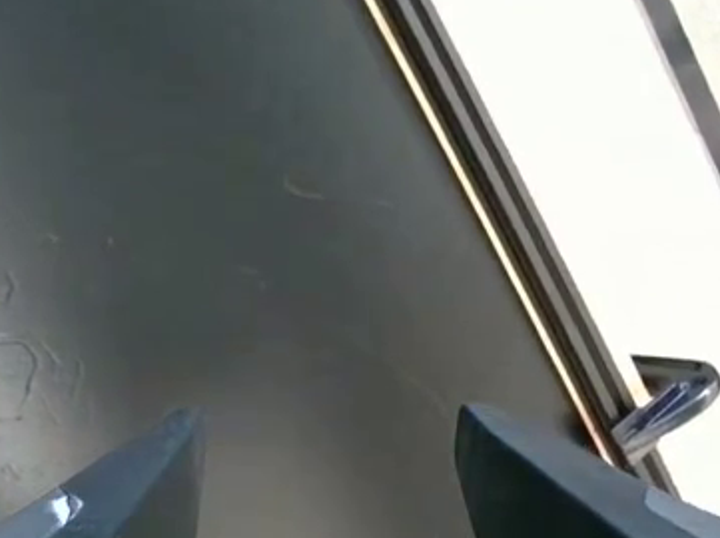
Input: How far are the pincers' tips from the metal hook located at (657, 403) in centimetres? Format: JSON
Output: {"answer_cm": 33.4}
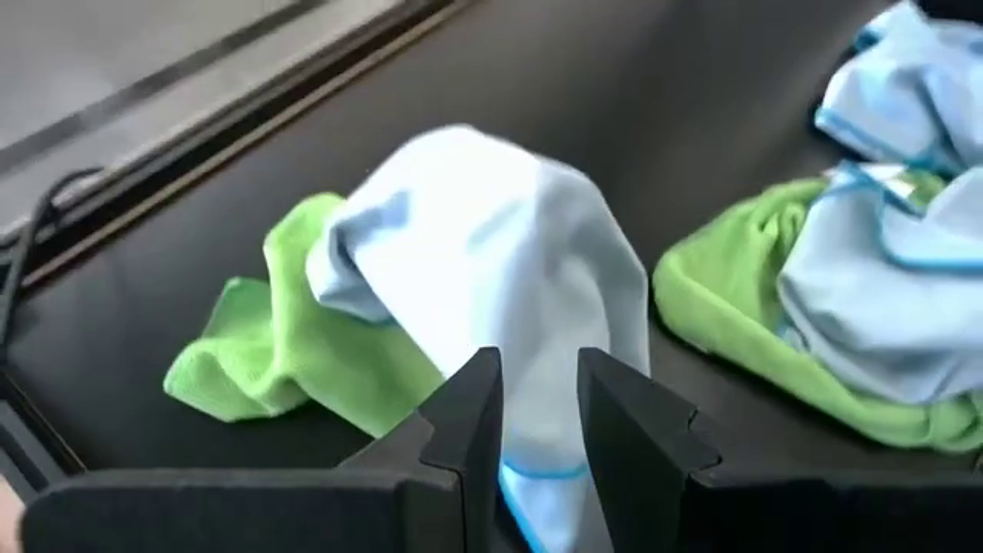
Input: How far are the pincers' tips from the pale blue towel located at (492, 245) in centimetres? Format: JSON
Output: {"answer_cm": 10.7}
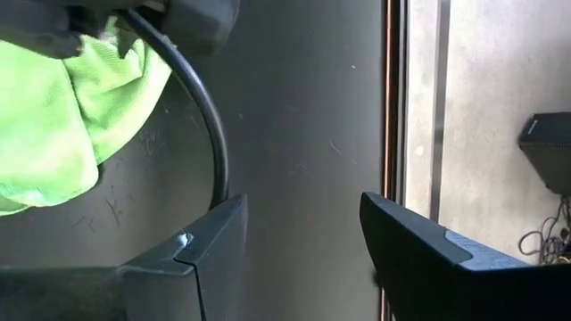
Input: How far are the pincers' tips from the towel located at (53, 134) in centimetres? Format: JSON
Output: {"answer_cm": 26.3}
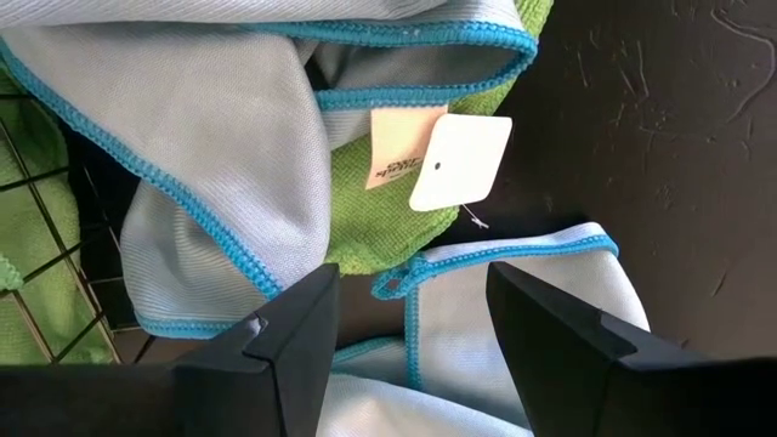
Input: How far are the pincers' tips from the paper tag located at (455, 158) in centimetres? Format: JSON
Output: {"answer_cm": 5.1}
